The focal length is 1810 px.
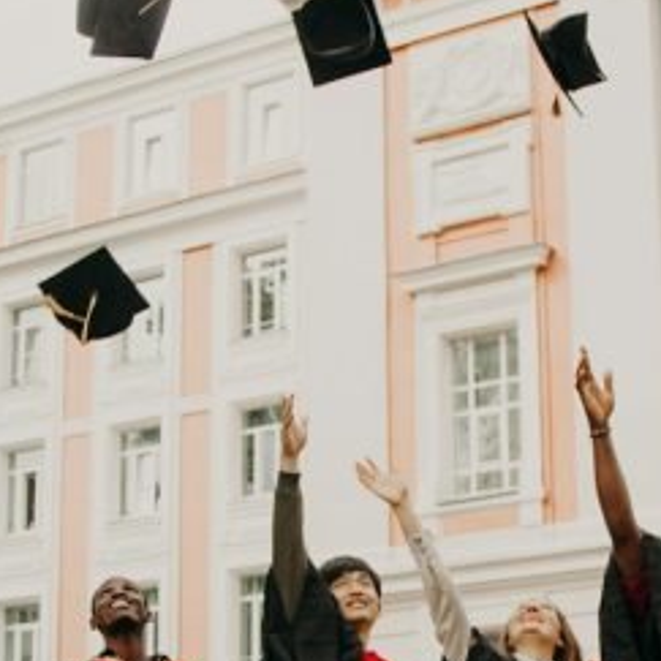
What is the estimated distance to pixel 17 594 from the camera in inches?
1388

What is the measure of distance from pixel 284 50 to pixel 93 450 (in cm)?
838

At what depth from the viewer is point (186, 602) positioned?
32822 millimetres

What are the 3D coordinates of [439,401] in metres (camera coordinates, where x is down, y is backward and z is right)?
(0.89, -22.92, 1.37)

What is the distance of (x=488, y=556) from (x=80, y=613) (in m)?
14.7

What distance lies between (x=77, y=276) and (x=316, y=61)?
2199 mm

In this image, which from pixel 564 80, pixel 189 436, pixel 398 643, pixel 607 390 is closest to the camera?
pixel 607 390

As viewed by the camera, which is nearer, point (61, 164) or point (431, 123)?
point (431, 123)

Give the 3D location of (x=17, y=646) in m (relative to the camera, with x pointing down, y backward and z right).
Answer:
(6.10, -35.30, -6.03)

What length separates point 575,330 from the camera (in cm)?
2188

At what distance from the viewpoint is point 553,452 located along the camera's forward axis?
21.7 m

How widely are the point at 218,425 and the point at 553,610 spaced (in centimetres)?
2729

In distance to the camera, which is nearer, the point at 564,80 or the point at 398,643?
the point at 564,80

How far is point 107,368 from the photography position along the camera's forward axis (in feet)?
118

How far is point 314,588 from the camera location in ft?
22.4

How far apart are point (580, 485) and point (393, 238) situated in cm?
449

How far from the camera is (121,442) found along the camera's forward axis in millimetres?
35341

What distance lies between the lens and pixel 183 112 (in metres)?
36.0

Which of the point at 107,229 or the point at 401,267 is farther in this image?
the point at 107,229

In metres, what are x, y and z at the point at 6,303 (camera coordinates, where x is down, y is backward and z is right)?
(-0.51, -37.45, -6.48)

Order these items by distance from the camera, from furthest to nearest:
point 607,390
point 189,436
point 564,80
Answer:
1. point 189,436
2. point 564,80
3. point 607,390

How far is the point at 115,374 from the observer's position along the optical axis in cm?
3569

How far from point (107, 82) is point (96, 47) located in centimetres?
2558
